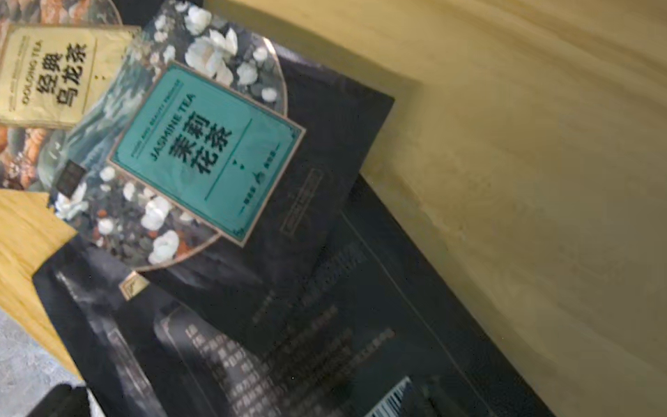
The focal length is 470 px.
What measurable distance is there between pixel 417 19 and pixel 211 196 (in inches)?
3.45

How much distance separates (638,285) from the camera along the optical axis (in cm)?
15.0

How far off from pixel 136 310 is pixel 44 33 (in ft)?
0.319

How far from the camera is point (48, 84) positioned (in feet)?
0.465

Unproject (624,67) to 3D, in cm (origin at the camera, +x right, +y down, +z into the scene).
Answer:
(8.6, -4.2, 16.0)

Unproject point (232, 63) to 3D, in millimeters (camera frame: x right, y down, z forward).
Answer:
(-33, -45, 147)

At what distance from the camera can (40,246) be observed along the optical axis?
0.141 meters

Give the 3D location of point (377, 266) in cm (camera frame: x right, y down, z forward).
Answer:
(1.1, 1.4, 14.2)

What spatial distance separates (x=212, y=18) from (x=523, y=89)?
0.332ft

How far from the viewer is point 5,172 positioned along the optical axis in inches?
5.48

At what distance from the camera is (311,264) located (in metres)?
0.139

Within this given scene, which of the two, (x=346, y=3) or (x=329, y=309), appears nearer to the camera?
(x=329, y=309)

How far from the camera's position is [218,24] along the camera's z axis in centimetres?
14.9

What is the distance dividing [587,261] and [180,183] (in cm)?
11.6

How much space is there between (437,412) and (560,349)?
0.062m

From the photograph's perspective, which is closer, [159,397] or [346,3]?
[159,397]

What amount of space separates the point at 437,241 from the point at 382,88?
4.7cm

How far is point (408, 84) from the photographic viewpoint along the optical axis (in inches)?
6.14

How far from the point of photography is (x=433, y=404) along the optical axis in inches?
3.98

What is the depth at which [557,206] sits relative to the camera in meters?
0.153
